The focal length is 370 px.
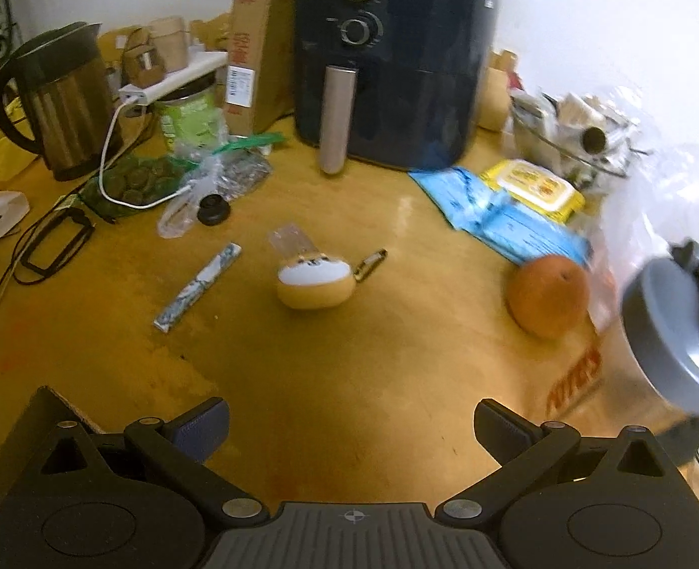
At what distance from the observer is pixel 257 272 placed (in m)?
0.371

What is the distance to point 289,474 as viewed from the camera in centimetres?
24.6

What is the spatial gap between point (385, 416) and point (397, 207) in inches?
10.10

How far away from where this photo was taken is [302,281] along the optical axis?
1.023ft

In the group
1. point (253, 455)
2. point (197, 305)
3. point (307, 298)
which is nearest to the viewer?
point (253, 455)

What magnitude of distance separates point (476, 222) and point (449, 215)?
0.105ft

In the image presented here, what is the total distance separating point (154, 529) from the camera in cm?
4.2

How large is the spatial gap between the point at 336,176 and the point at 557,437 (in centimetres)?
45.1

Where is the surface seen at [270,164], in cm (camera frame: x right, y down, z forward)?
(-11.0, -16.7, 49.9)

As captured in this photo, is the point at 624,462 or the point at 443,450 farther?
the point at 443,450

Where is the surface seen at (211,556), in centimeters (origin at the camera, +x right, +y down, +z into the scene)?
(-1.9, 3.7, 3.9)

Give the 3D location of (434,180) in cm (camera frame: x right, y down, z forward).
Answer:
(10.9, -13.5, 46.5)

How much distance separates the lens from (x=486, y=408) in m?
0.121

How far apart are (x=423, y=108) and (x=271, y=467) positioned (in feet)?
1.351

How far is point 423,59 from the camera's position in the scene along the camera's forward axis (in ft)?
1.202

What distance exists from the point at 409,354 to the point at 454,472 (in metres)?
0.108

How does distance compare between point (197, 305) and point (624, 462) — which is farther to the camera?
point (197, 305)

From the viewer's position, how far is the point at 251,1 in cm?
36.6

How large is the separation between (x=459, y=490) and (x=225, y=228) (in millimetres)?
355

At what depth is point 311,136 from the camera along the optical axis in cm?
51.1

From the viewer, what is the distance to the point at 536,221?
37.8 cm

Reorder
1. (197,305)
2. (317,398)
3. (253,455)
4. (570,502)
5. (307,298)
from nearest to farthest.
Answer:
1. (570,502)
2. (253,455)
3. (317,398)
4. (307,298)
5. (197,305)
